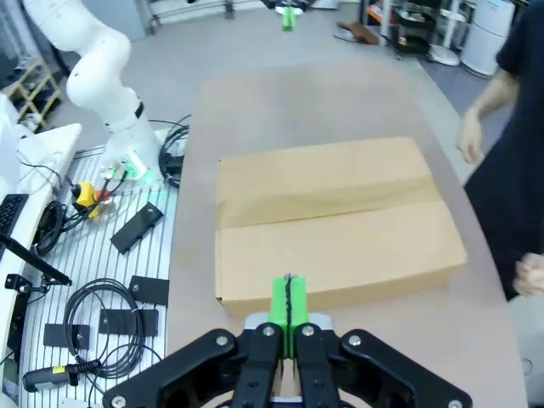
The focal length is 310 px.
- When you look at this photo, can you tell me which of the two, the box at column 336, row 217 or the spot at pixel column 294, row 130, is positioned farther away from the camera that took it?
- The spot at pixel column 294, row 130.
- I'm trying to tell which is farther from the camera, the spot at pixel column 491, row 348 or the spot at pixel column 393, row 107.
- The spot at pixel column 393, row 107.
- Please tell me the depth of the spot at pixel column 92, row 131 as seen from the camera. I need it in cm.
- 215.4 cm.
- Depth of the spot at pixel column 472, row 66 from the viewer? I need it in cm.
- 225.0 cm.
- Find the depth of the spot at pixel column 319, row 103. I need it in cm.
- 73.4 cm.
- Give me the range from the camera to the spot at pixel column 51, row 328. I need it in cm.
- 57.8 cm.
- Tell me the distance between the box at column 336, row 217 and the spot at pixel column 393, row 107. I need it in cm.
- 45.4 cm.
